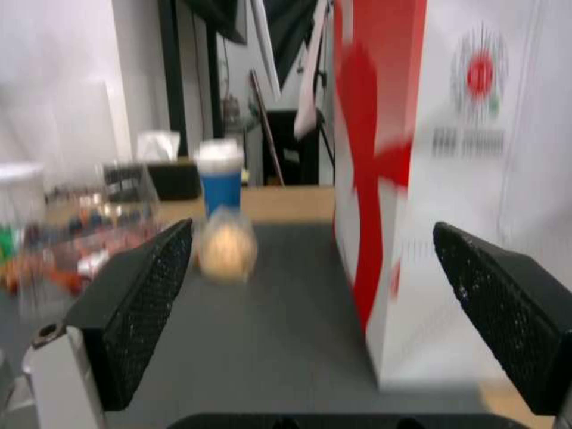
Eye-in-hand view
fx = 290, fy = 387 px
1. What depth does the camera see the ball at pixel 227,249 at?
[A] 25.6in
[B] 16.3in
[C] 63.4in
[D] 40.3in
[B] 16.3in
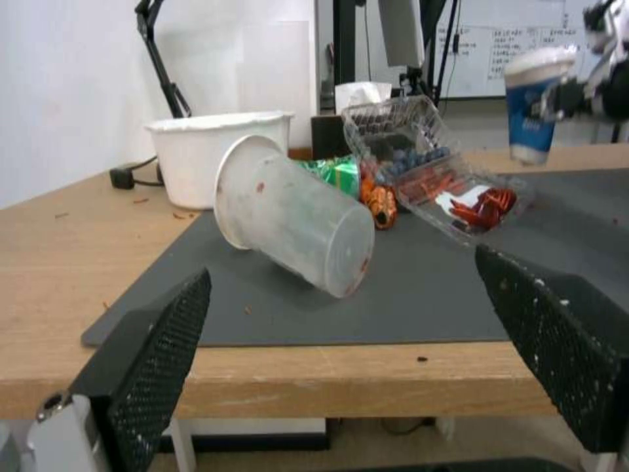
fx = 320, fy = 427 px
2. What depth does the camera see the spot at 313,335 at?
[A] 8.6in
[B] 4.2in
[A] 8.6in
